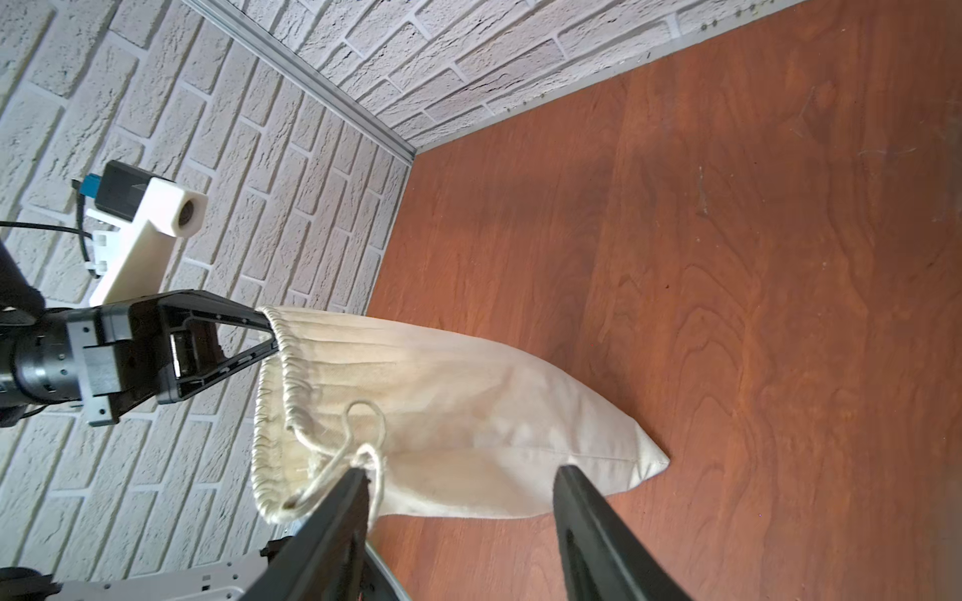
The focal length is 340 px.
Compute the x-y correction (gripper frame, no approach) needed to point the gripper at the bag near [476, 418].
It's 0.6 cm right and 6.4 cm down.
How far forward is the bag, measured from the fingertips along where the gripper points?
Approx. 8.8 cm.
